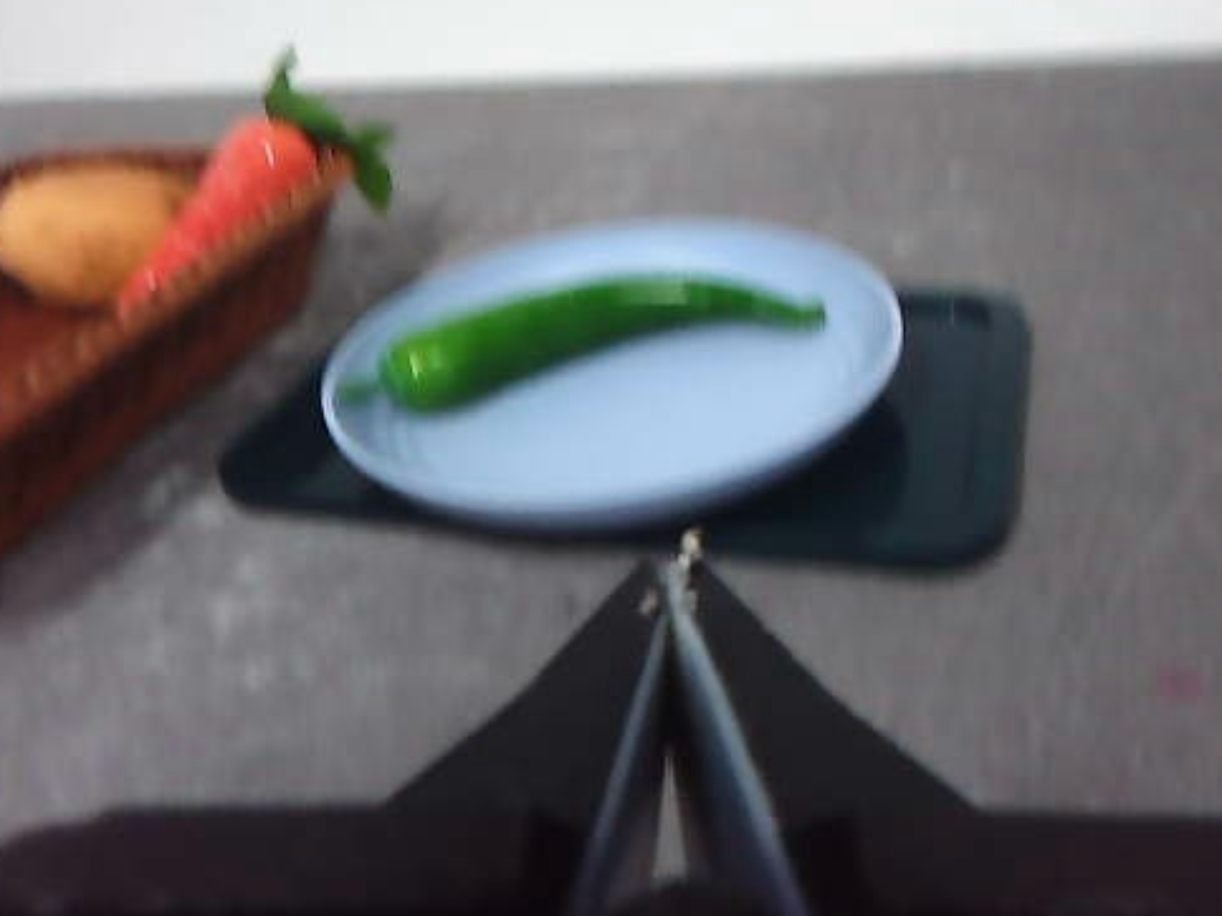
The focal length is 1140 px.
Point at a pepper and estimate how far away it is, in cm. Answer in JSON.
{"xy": [444, 365], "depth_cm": 40.0}
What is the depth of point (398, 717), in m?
0.297
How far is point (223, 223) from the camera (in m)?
0.464
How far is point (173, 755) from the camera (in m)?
0.295
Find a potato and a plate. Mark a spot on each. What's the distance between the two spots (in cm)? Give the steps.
Potato: at (74, 231), depth ≈ 47.7 cm
Plate: at (669, 423), depth ≈ 39.2 cm
Difference in the image plane ≈ 25.9 cm
Depth difference = 47.7 - 39.2 = 8.5 cm
Total distance = sqrt(difference in the image plane^2 + depth difference^2) = sqrt(25.9^2 + 8.5^2) = 27.3 cm
